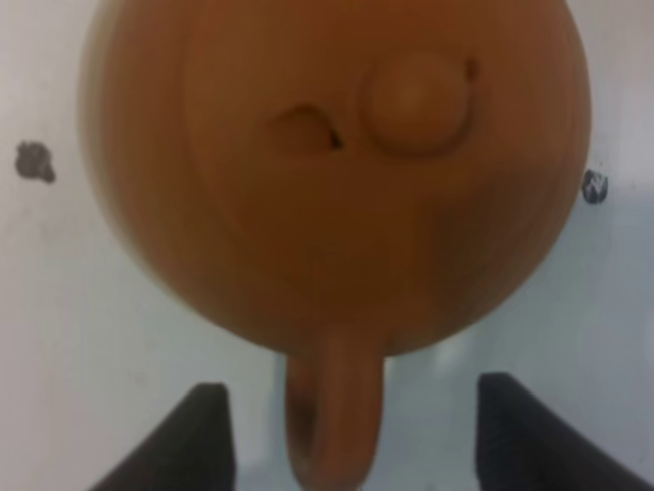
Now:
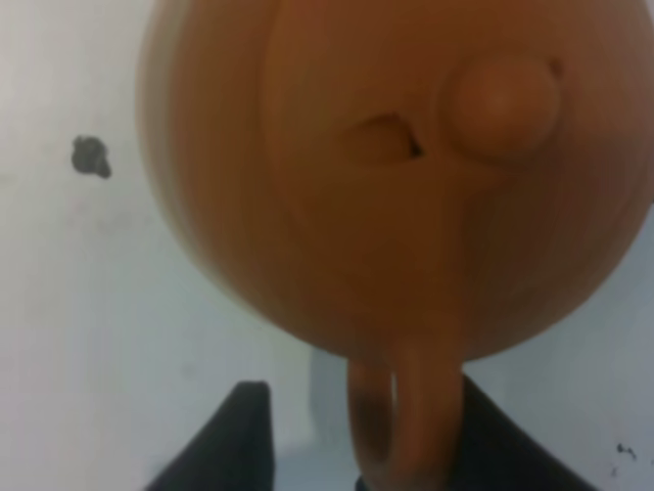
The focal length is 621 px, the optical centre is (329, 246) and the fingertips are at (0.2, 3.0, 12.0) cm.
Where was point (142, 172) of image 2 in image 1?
[87, 177]
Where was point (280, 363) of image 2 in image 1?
[238, 365]
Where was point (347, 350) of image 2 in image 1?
[283, 346]
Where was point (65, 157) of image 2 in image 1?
[9, 162]
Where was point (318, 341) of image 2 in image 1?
[256, 338]
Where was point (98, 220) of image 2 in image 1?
[43, 225]
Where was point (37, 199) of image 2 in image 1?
out of view
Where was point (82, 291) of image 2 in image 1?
[27, 296]
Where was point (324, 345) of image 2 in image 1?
[263, 342]
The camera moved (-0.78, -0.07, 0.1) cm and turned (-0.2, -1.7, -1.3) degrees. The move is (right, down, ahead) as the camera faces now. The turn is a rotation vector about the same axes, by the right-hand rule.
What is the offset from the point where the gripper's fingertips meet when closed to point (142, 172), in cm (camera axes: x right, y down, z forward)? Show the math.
Same point in image 1: (87, 177)
Lens distortion: small
Corrected for the turn = (87, 177) rotated by (0.2, 1.7, 1.3) degrees = (110, 170)
Disparity in x = 110 − 142 = -32 px
Pixels from centre = 110 − 329 = -219 px
Depth = (focal length × move right − pixels from centre × move ahead) ÷ disparity = (621 × (-0.78) − (-219) × 0.1) ÷ (-32) = (-484.38 − (-21.9)) ÷ (-32) = -462.48 ÷ (-32) = 14.5 cm
Right of the camera = (x − centre x) × depth ÷ focal length = (142 − 329) × 14.5 ÷ 621 = -4.4 cm
Down from the camera = (y − centre y) × depth ÷ focal length = (172 − 246) × 14.5 ÷ 621 = -1.7 cm
From the fingertips = (right, down, depth) − fingertips = (-4.4, -1.7, 14.5) − (0.2, 3.0, 12.0) = (-4.6, -4.7, 2.5) cm
Is that point where the fingertips would close? no
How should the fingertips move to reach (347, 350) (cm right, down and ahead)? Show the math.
Same point in image 1: (283, 346)
Lens distortion: small
Corrected for the turn = (283, 346) rotated by (0.2, 1.7, 1.3) degrees = (299, 343)
Disparity in x = 299 − 347 = -48 px
Pixels from centre = 299 − 329 = -30 px
Depth = (focal length × move right − pixels from centre × move ahead) ÷ disparity = (621 × (-0.78) − (-30) × 0.1) ÷ (-48) = (-484.38 − (-3)) ÷ (-48) = -481.38 ÷ (-48) = 10.0 cm
Right of the camera = (x − centre x) × depth ÷ focal length = (347 − 329) × 10.0 ÷ 621 = 0.3 cm
Down from the camera = (y − centre y) × depth ÷ focal length = (350 − 246) × 10.0 ÷ 621 = 1.7 cm
From the fingertips = (right, down, depth) − fingertips = (0.3, 1.7, 10.0) − (0.2, 3.0, 12.0) = (0.1, -1.3, -2.0) cm
Is that point where the fingertips would close? no
